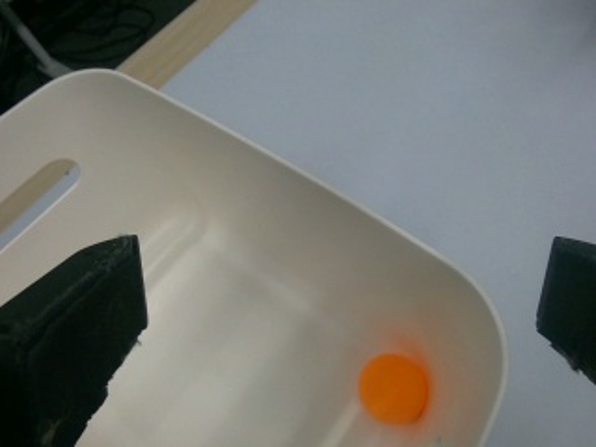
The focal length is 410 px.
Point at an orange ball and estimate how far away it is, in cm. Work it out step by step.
Location: (393, 382)
Edges: (358, 389), (427, 389)
Size in pixels = 427 - 358 = 69 px
Real size ≈ 4.2 cm
Depth = focal length × real size / size in pixels = 410 × 4.2 / 69 = 25.0 cm
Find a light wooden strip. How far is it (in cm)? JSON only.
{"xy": [190, 32], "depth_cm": 49.5}
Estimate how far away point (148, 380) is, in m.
0.283
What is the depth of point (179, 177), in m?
0.296
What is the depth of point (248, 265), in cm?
31.3
